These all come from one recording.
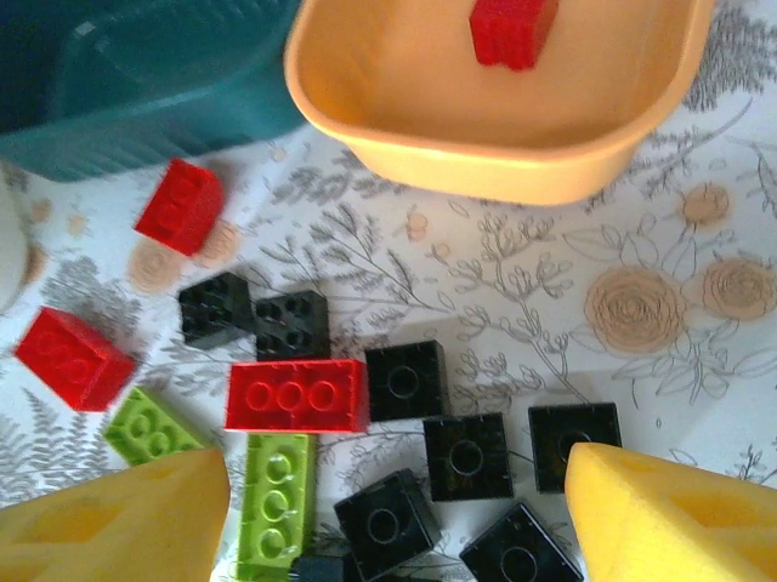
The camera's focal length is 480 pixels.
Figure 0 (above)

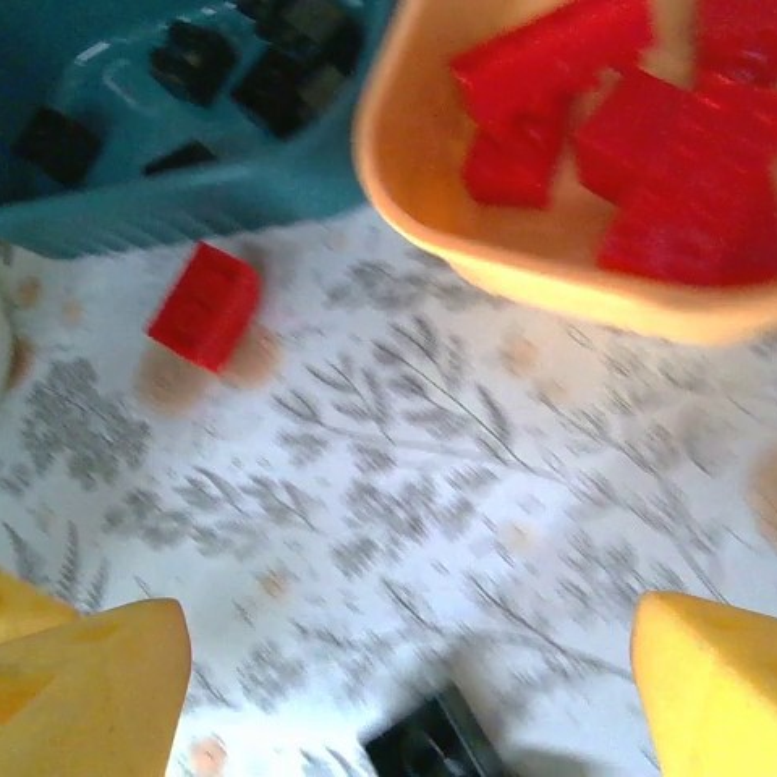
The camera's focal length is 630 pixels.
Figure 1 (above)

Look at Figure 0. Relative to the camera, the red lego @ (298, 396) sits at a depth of 0.215 meters.
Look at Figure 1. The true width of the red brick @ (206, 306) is 0.036 meters.
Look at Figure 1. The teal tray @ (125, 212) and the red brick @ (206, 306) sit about 0.049 meters from each other.
